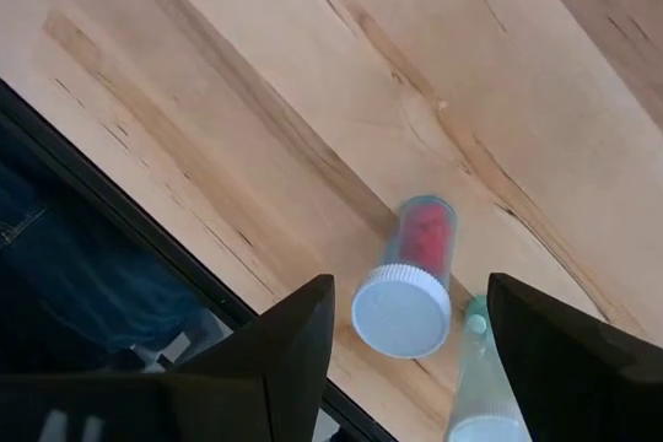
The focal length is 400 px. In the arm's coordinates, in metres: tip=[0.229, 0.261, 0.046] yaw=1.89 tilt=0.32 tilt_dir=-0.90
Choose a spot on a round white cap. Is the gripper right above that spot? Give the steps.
Round white cap: pixel (402, 300)
Spot straight below the gripper: (421, 281)
Gap right in the picture ≈ -0.005 m
Gap up in the picture ≈ -0.006 m
Picture right, in the arm's axes = (cos(yaw), sin(yaw)) = (cos(1.89), sin(1.89)) = (-0.314, 0.949)
Picture up, in the arm's axes = (-sin(yaw), cos(yaw)) = (-0.949, -0.314)
Move = gap right × picture right + gap up × picture up = -0.005 × (-0.314, 0.949) + (-0.006) × (-0.949, -0.314) = (0.007, -0.003) m
Target = tip + move = (0.229, 0.261) + (0.007, -0.003) = (0.236, 0.258) m
Distance to move = √(0.007² + (-0.003)²) = 0.008 m
Lined up (within 0.02 m)? 0.008 < 0.02, so yes
